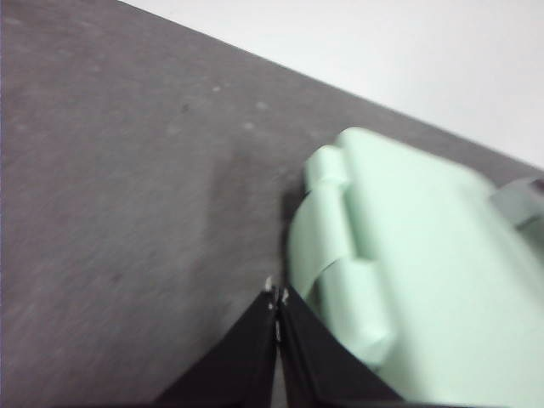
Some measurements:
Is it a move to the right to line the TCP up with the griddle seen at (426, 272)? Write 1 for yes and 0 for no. 1
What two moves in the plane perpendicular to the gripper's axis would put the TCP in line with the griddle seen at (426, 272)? right 0.084 m, down 0.044 m
